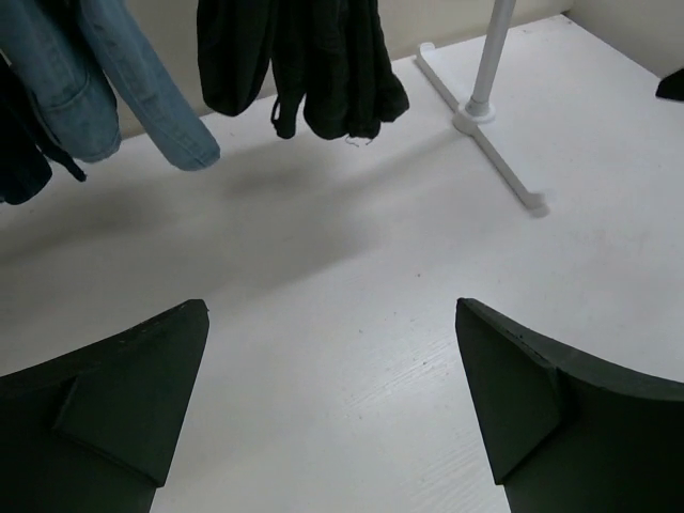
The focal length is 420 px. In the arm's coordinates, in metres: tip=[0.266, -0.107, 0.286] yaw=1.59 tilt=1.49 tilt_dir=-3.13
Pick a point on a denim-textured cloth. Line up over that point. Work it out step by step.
Denim-textured cloth: at (122, 48)
Where the gripper would land: (335, 450)
Gap right in the picture ≈ -0.129 m
Gap up in the picture ≈ 0.180 m
Picture right, in the arm's axes = (cos(yaw), sin(yaw)) = (cos(1.59), sin(1.59)) = (-0.019, 1.000)
Picture up, in the arm's axes = (-sin(yaw), cos(yaw)) = (-1.000, -0.019)
Move = gap right · picture right + gap up · picture up = -0.129 · (-0.019, 1.000) + 0.180 · (-1.000, -0.019) = (-0.178, -0.132) m
Goal = tip + move = (0.266, -0.107) + (-0.178, -0.132) = (0.088, -0.239) m
Distance to move = √((-0.178)² + (-0.132)²) = 0.222 m
Lined up to begin with (within 0.02 m)? 0.222 ≥ 0.02, so no
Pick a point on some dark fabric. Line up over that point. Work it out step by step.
Dark fabric: at (668, 82)
Where the gripper would land: (335, 450)
Gap right in the picture ≈ 0.215 m
Gap up in the picture ≈ 0.175 m
Picture right, in the arm's axes = (cos(yaw), sin(yaw)) = (cos(1.59), sin(1.59)) = (-0.019, 1.000)
Picture up, in the arm's axes = (-sin(yaw), cos(yaw)) = (-1.000, -0.019)
Move = gap right · picture right + gap up · picture up = 0.215 · (-0.019, 1.000) + 0.175 · (-1.000, -0.019) = (-0.179, 0.212) m
Goal = tip + move = (0.266, -0.107) + (-0.179, 0.212) = (0.087, 0.105) m
Distance to move = √((-0.179)² + 0.212²) = 0.277 m
Lined up to begin with (within 0.02 m)? 0.277 ≥ 0.02, so no
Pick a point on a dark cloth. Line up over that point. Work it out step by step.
Dark cloth: at (324, 47)
Where the gripper would land: (335, 450)
Gap right in the picture ≈ -0.010 m
Gap up in the picture ≈ 0.271 m
Picture right, in the arm's axes = (cos(yaw), sin(yaw)) = (cos(1.59), sin(1.59)) = (-0.019, 1.000)
Picture up, in the arm's axes = (-sin(yaw), cos(yaw)) = (-1.000, -0.019)
Move = gap right · picture right + gap up · picture up = -0.010 · (-0.019, 1.000) + 0.271 · (-1.000, -0.019) = (-0.271, -0.015) m
Goal = tip + move = (0.266, -0.107) + (-0.271, -0.015) = (-0.005, -0.122) m
Distance to move = √((-0.271)² + (-0.015)²) = 0.271 m
Lined up to begin with (within 0.02 m)? 0.271 ≥ 0.02, so no
